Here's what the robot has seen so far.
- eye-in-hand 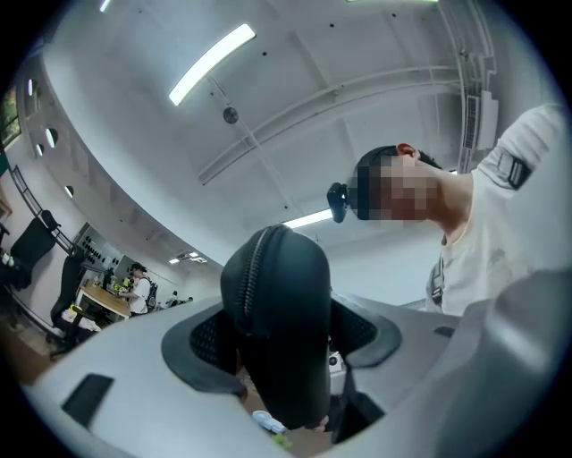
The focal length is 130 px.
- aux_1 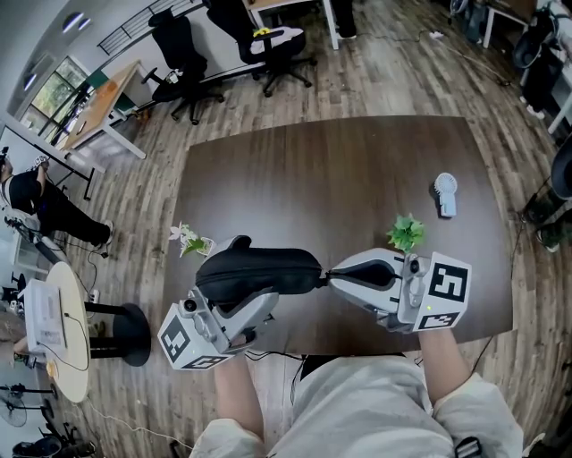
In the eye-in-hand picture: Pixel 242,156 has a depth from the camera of 208 centimetres.
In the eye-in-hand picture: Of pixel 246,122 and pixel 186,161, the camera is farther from pixel 186,161.
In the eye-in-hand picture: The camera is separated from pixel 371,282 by 244 centimetres.
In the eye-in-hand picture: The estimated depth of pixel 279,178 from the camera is 243 centimetres.
